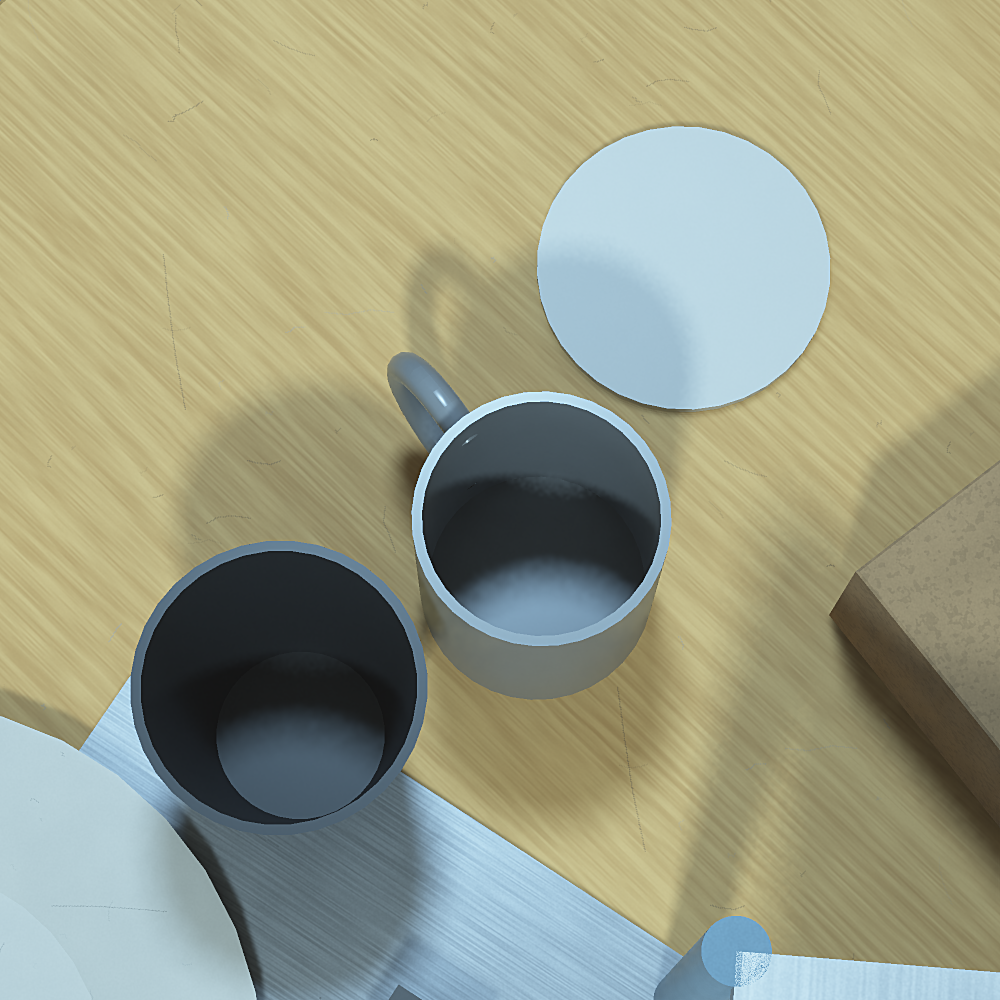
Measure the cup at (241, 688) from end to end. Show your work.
Actual size ≈ 8.5 cm
Opposite edges: (130, 688), (426, 688)
Size in pixels = 426 − 130 = 296 px
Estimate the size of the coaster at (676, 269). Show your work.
Actual size ≈ 9.6 cm
Opposite edges: (537, 269), (829, 269)
Size in pixels = 829 − 537 = 292 px
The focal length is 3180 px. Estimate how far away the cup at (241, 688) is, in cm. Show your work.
Depth = focal length × actual size ÷ size in pixels = 3180 × 8.5 ÷ 296 = 91.3 cm
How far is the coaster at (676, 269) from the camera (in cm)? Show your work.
Depth = focal length × actual size ÷ size in pixels = 3180 × 9.6 ÷ 292 = 104.5 cm
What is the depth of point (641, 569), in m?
1.024
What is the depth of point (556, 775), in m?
1.014
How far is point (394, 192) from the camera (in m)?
1.054
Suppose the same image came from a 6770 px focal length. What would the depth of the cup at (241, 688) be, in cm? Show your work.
Depth = focal length × actual size ÷ size in pixels = 6770 × 8.5 ÷ 296 = 194.4 cm
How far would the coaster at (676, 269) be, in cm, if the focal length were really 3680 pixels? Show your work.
Depth = focal length × actual size ÷ size in pixels = 3680 × 9.6 ÷ 292 = 121.0 cm
